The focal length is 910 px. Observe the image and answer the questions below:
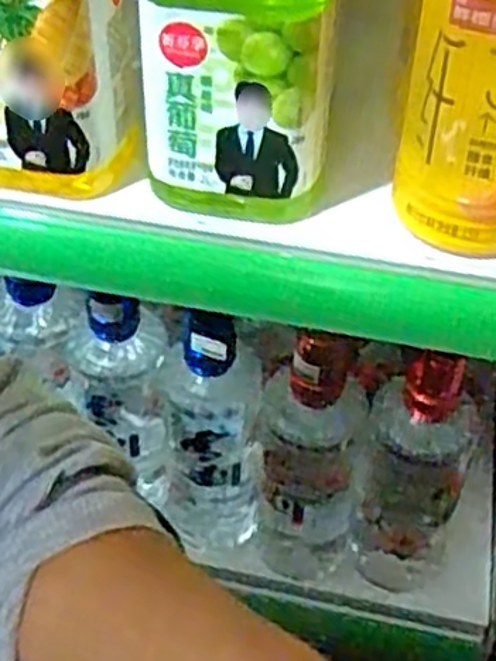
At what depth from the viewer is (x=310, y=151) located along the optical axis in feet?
1.702

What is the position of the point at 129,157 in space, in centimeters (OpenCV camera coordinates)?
(-7.6, -11.1, 57.6)

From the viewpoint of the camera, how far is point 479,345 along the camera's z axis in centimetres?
53.6

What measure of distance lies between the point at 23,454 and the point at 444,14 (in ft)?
0.961

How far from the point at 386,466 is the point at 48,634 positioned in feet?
1.267

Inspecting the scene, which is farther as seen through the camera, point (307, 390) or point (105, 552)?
point (307, 390)

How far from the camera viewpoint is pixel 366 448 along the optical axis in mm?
656

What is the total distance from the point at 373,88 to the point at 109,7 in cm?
21.6

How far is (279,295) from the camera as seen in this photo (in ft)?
1.813

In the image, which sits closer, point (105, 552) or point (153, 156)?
point (105, 552)

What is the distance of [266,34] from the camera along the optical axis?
0.458 m

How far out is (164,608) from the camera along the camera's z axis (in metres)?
0.294

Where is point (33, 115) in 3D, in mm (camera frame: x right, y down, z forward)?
(-124, -124, 517)

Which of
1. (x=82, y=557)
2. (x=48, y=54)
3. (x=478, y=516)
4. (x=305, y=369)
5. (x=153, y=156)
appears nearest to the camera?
(x=82, y=557)

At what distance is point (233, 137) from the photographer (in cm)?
50.7

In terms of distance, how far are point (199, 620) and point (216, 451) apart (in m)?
0.369

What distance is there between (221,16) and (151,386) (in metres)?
0.280

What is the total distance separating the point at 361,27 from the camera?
606mm

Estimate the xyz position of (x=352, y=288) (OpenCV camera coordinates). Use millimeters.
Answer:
(62, -25, 542)

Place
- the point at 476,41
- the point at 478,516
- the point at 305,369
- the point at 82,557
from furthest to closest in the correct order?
the point at 478,516 > the point at 305,369 > the point at 476,41 > the point at 82,557

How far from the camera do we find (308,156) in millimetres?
520

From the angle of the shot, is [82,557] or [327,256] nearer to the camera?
[82,557]

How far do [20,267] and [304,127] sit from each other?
0.202 meters
